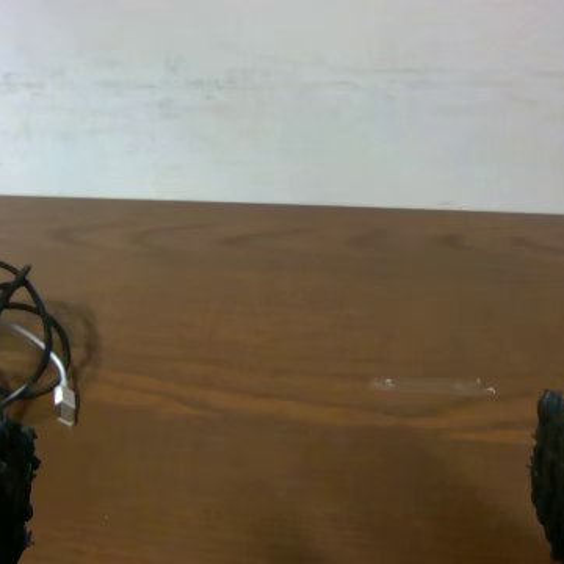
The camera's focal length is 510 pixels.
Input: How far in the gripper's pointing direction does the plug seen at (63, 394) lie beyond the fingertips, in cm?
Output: About 19.8 cm along the axis.
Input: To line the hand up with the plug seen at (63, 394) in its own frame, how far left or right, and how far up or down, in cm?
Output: You'd move 13.6 cm to the left and 13.4 cm down.
